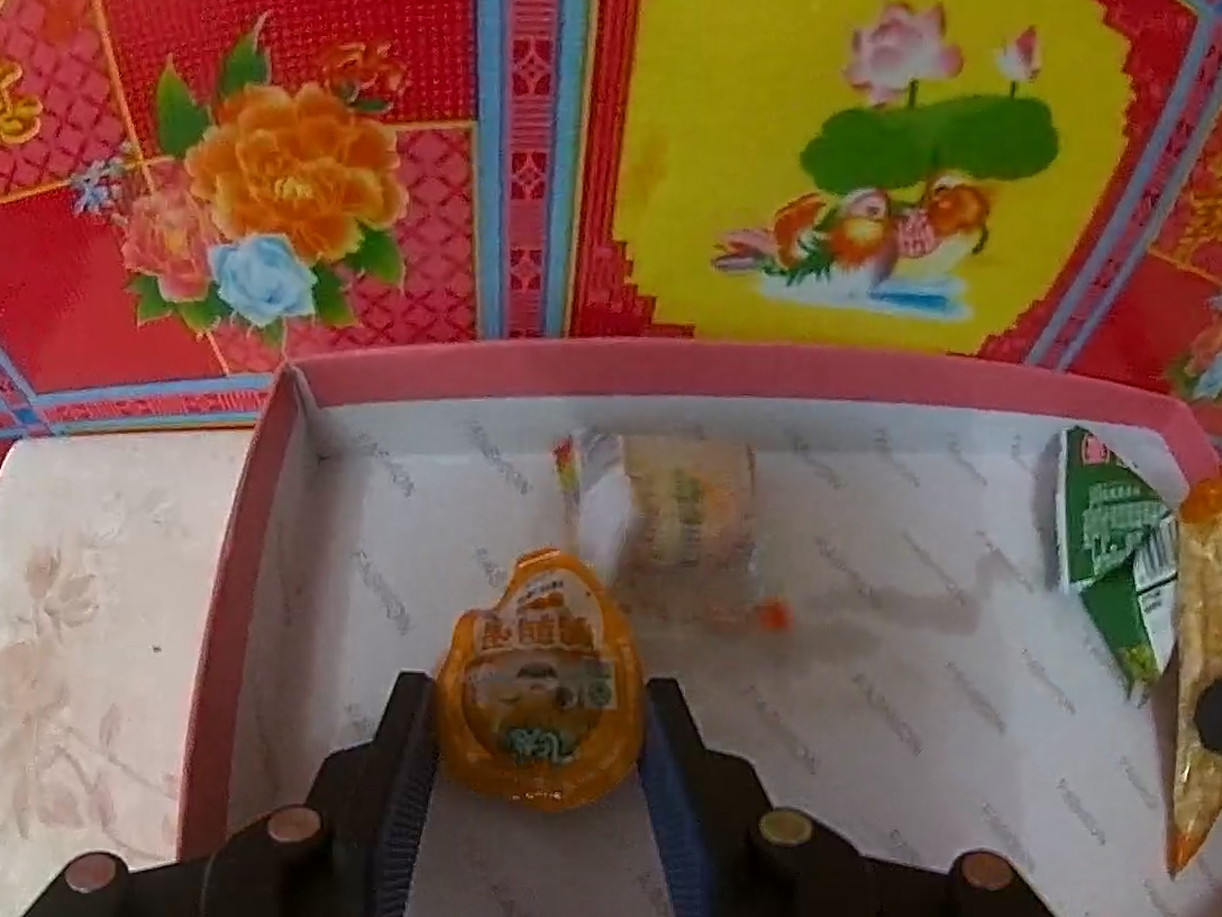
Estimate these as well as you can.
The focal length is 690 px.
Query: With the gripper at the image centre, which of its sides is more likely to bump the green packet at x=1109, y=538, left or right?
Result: right
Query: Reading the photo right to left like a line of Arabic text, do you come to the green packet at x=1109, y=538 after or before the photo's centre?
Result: before
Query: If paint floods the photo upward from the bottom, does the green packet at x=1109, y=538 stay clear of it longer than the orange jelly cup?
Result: yes
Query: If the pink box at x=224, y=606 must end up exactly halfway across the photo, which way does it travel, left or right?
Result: right
